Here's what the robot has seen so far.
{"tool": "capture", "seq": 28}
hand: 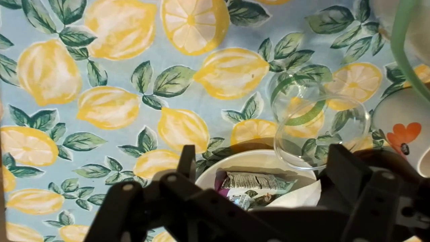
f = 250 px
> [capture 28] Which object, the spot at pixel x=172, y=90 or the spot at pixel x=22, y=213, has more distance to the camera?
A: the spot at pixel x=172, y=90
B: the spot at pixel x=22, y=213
B
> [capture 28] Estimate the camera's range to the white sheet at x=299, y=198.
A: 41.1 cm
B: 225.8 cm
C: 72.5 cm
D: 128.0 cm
A
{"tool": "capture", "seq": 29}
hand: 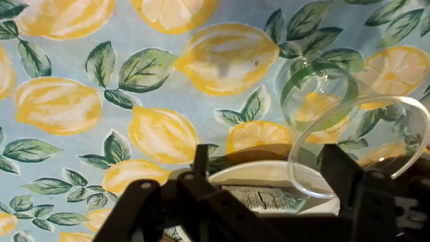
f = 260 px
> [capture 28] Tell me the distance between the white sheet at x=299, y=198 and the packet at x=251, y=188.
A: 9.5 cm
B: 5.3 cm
A
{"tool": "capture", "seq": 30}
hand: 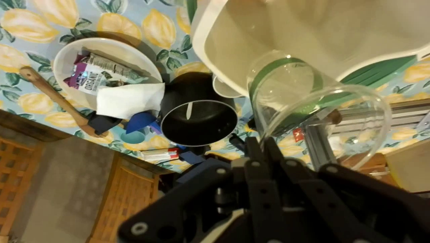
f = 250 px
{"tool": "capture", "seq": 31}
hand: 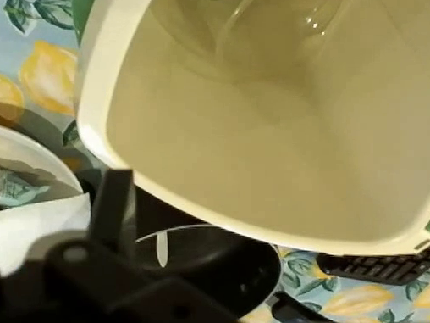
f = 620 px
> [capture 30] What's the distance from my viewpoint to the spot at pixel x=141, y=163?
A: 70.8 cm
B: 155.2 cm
B
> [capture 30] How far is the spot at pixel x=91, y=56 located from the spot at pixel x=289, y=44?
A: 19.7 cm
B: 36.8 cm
B
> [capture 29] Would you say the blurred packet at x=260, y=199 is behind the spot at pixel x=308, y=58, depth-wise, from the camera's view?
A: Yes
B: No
A
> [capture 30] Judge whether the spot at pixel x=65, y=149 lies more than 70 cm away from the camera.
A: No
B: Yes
B
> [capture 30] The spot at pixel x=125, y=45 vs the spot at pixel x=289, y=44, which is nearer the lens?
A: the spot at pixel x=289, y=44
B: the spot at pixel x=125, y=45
A
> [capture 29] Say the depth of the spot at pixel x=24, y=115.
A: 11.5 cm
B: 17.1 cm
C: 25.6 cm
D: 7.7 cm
C
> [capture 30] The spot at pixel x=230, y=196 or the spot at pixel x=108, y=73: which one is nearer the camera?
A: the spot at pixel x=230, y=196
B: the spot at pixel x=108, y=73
A
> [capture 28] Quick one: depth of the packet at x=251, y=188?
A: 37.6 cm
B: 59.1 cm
A
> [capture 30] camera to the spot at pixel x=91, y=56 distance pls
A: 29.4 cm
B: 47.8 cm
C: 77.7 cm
B
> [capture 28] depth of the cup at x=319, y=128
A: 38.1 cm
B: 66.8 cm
A
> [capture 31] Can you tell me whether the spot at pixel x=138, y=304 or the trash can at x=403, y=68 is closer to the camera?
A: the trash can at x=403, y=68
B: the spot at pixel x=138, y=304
B
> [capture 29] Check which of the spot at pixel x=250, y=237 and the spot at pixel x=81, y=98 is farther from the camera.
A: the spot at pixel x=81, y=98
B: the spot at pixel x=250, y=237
A
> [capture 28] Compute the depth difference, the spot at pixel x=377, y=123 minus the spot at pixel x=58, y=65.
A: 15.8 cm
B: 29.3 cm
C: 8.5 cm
C
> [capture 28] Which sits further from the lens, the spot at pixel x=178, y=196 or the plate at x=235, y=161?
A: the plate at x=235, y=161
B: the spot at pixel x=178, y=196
A
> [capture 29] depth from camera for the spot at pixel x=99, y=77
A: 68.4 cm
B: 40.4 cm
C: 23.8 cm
C
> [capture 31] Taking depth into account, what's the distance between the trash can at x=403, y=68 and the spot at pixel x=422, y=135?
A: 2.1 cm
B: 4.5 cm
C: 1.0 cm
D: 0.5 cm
B
